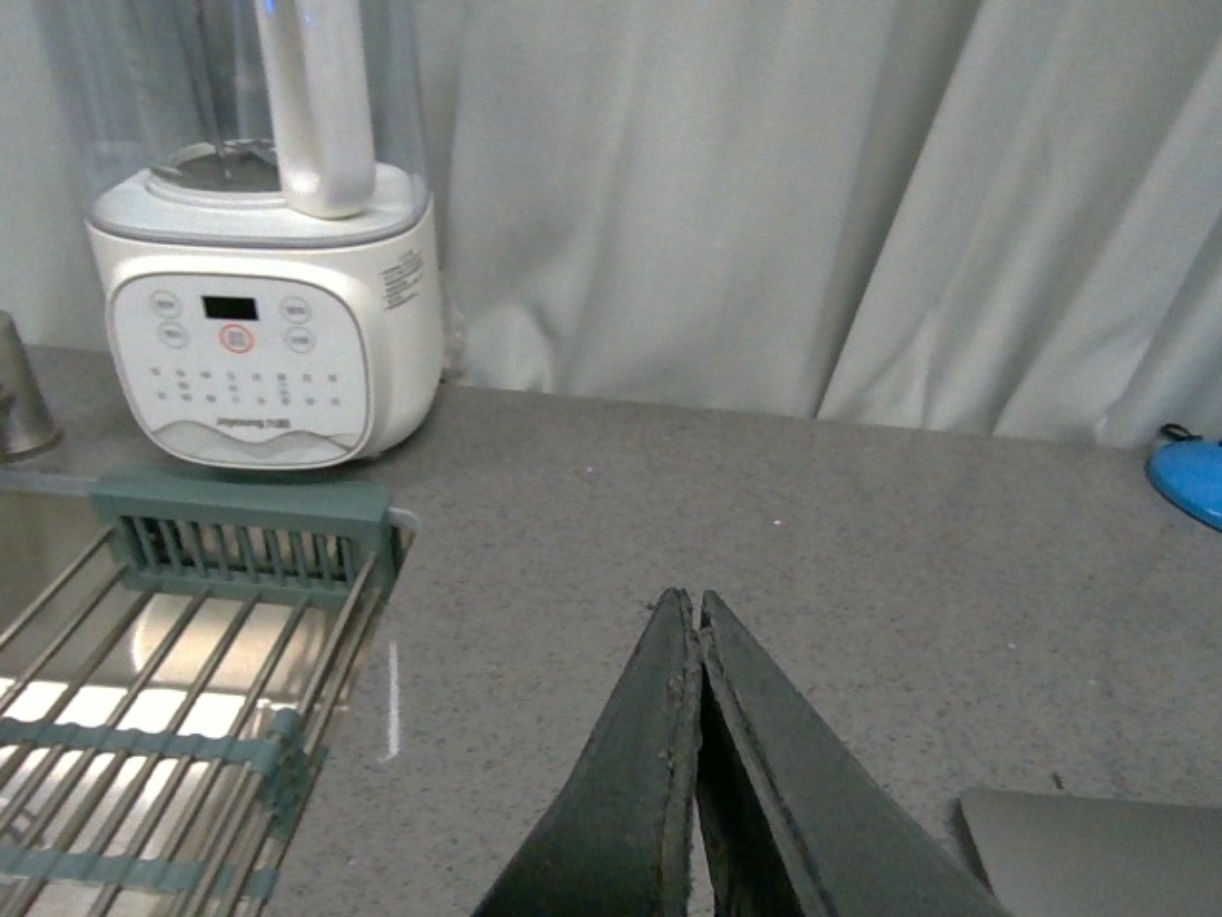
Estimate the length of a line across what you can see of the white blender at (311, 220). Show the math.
Actual size ~ 20.1 cm
Edges: (95, 246), (430, 207)
Apparent size = sqrt((430 - 95)**2 + (246 - 207)**2) = 337 px
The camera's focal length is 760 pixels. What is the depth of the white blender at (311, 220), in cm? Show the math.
Distance from the camera = focal length * actual size / apparent size = 760 * 20.1 / 337 = 45.3 cm
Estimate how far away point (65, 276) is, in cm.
63.1
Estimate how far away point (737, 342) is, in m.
0.641
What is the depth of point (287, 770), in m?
0.380
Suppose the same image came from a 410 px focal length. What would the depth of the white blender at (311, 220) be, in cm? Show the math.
Distance from the camera = focal length * actual size / apparent size = 410 * 20.1 / 337 = 24.5 cm
